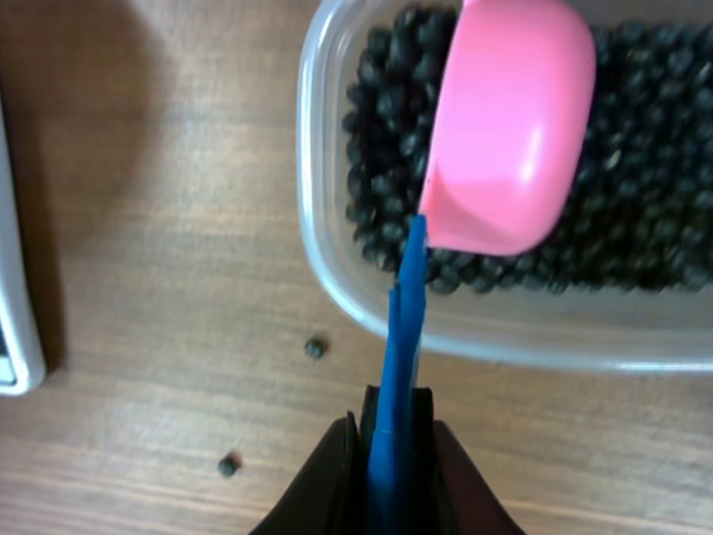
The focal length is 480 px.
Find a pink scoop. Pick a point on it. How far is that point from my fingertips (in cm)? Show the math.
Where the fingertips would meet: at (390, 443), depth ≈ 9.5 cm
Pink scoop: at (517, 89), depth ≈ 13.3 cm
Ahead = object depth - fingertip depth = 13.3 - 9.5 = 3.8 cm
Right of the fingertips ≈ 3.5 cm
Down from the fingertips ≈ -8.4 cm
Total distance = √(ahead² + right² + down²) = √(3.8² + 3.5² + (-8.4)²) = 9.9 cm
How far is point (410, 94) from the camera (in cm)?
15.2
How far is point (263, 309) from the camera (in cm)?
23.2
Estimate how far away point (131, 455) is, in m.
0.26
